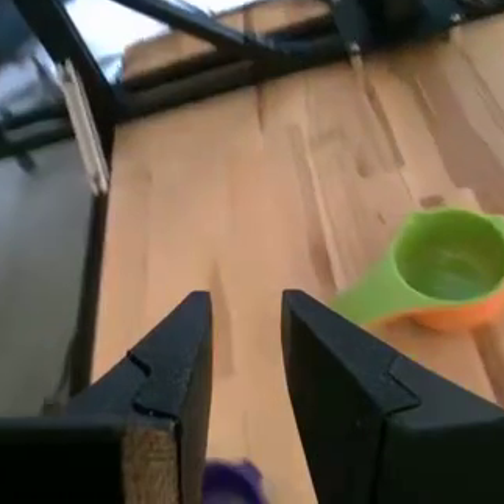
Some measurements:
### How much farther forward along the approach axis is the green cup at (x=440, y=280) than the fingertips?
25.1 centimeters

### How far left/right must the TCP travel to sit in line with the green cup at (x=440, y=280)?
Right: 17.1 centimeters

